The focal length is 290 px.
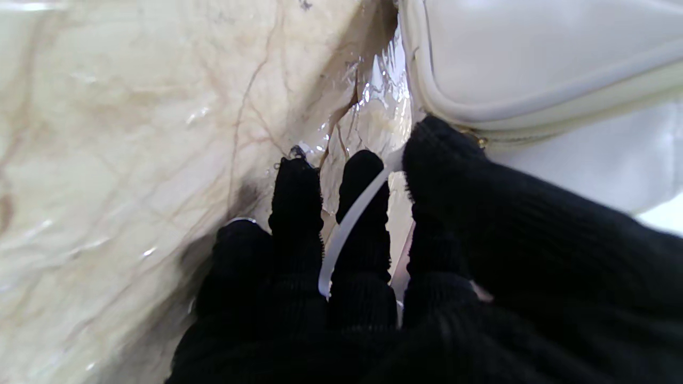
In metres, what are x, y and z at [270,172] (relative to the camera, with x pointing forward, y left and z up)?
(0.132, 0.032, 0.008)

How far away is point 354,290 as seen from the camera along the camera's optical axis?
94 mm

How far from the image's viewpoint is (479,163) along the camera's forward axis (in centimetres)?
6.5

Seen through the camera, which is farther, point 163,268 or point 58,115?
point 163,268

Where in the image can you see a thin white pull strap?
(347, 226)

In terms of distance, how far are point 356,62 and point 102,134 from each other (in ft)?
0.51

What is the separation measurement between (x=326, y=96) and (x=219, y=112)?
77 millimetres

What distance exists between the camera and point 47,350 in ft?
0.22

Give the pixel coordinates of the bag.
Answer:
[534,64]

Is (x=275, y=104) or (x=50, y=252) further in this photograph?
(x=275, y=104)

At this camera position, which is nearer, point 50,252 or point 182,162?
point 50,252

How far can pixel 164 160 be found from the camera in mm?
84

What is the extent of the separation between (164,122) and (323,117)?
0.314ft

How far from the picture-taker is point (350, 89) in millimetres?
192

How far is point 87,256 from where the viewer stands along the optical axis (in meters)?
0.07

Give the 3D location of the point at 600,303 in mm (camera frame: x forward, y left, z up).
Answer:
(44, -40, -17)

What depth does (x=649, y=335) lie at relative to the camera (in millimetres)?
40

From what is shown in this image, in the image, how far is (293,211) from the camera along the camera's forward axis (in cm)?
10.1
